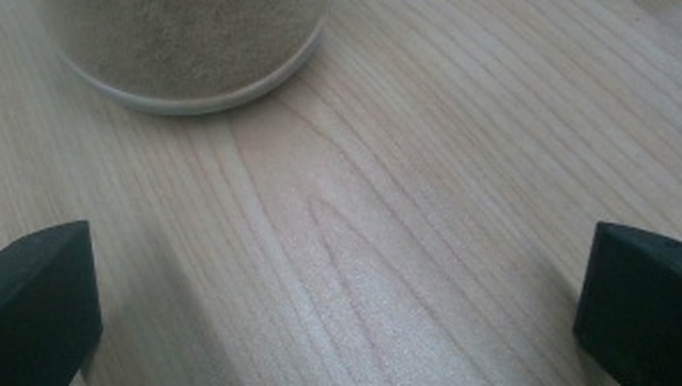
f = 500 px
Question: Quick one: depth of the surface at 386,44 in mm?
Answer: around 169 mm

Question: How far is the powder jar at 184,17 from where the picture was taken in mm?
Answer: around 117 mm

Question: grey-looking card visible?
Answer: no

